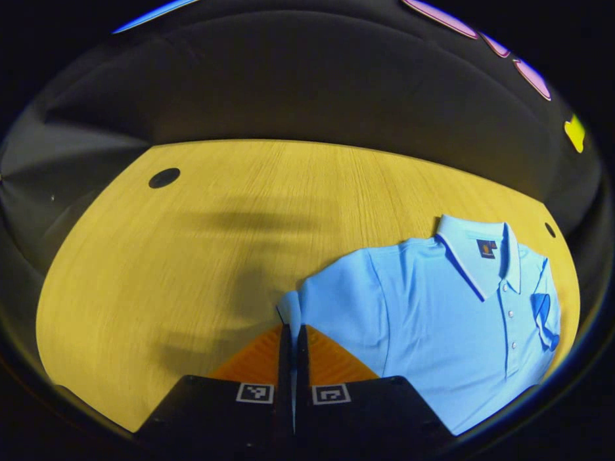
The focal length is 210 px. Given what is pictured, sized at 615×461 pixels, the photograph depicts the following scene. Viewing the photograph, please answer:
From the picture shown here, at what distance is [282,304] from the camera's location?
15.4 cm

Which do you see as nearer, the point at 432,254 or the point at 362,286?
the point at 362,286

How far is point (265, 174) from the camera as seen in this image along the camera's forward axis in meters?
0.261

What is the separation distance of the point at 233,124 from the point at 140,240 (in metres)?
0.241

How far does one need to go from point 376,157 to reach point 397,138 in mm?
52

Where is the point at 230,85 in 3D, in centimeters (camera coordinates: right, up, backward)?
(-9.8, 22.4, -20.3)

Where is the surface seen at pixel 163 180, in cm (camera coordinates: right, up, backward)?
(-20.5, 8.3, -24.3)

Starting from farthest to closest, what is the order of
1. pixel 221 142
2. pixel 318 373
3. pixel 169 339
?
pixel 221 142, pixel 169 339, pixel 318 373

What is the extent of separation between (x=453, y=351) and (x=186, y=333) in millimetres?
233

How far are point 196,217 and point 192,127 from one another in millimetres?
211

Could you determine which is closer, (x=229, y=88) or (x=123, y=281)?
(x=123, y=281)

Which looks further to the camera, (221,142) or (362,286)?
(221,142)

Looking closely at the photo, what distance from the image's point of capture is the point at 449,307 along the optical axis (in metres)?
0.151

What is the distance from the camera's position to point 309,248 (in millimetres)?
192

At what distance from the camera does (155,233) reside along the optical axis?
7.34 inches

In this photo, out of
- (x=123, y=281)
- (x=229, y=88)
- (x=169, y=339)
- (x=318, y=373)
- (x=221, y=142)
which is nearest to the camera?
(x=318, y=373)

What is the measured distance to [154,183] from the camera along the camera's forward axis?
239 millimetres

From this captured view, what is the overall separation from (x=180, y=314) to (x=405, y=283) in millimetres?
198

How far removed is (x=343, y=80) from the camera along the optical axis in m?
0.199

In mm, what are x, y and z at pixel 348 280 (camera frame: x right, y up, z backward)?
(34, -46, -167)

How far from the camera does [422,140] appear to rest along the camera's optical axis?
11.02 inches

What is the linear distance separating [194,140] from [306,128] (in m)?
0.208

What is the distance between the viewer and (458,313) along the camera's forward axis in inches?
5.78
